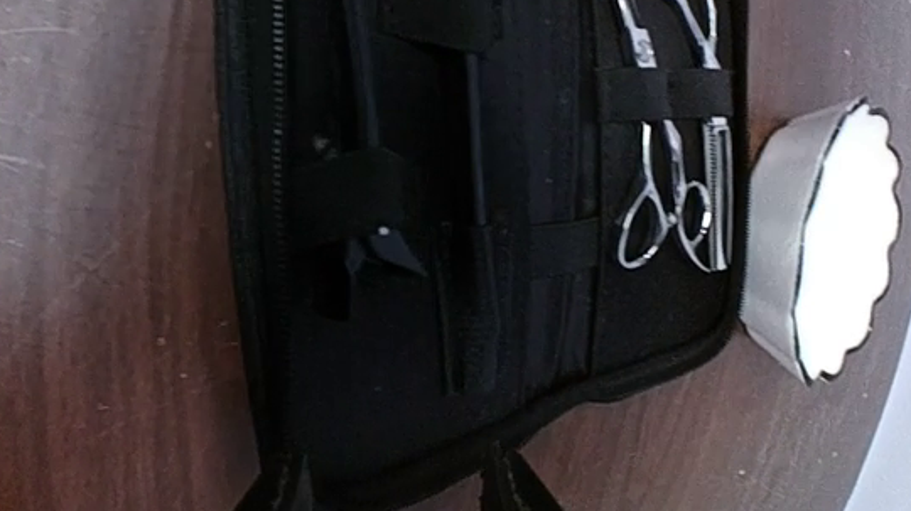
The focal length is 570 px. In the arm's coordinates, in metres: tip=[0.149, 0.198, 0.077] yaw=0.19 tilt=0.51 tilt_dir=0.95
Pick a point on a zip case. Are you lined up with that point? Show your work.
Zip case: at (486, 172)
Spot straight below the gripper: (312, 362)
Gap right in the picture ≈ 0.052 m
Gap up in the picture ≈ 0.049 m
Picture right, in the arm's axes = (cos(yaw), sin(yaw)) = (cos(0.19), sin(0.19)) = (0.982, 0.189)
Picture up, in the arm's axes = (-sin(yaw), cos(yaw)) = (-0.189, 0.982)
Move = gap right × picture right + gap up × picture up = 0.052 × (0.982, 0.189) + 0.049 × (-0.189, 0.982) = (0.042, 0.058) m
Target = tip + move = (0.149, 0.198) + (0.042, 0.058) = (0.191, 0.256) m
Length of the move = √(0.042² + 0.058²) = 0.072 m
Lined up (within 0.02 m)? 0.072 ≥ 0.02, so no
